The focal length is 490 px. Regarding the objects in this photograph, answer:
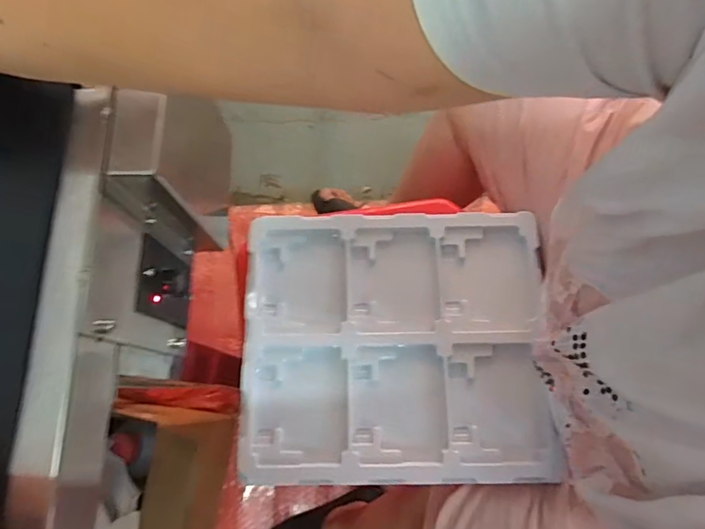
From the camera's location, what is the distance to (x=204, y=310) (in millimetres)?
1008

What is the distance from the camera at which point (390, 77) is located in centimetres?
22.0

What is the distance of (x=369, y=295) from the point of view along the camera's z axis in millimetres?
535

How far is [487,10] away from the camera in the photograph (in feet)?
0.575

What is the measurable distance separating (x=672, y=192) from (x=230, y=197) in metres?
0.999

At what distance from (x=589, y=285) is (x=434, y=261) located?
271mm

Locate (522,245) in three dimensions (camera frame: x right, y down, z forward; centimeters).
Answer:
(18.9, -2.1, 54.1)

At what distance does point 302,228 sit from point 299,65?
1.059 ft

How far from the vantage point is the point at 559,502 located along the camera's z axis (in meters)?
0.469

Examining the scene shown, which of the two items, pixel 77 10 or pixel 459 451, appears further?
pixel 459 451

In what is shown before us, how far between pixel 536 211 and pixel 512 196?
2.58 inches

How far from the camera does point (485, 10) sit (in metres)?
0.176

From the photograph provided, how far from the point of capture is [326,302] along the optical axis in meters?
0.530

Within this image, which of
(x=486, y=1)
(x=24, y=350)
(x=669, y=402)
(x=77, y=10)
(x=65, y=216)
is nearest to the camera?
(x=486, y=1)

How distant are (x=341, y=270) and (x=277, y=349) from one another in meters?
0.109

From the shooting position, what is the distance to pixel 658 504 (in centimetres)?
19.9

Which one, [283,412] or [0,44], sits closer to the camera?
[0,44]

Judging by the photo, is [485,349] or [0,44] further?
[485,349]

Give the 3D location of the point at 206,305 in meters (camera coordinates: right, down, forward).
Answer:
(-0.304, 0.085, 1.015)

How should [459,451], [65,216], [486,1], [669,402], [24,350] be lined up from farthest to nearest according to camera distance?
1. [459,451]
2. [65,216]
3. [24,350]
4. [669,402]
5. [486,1]

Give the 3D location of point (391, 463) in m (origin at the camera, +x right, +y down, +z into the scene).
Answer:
(0.038, 0.197, 0.481)

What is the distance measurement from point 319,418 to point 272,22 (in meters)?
0.391

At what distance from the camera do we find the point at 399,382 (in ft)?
1.671
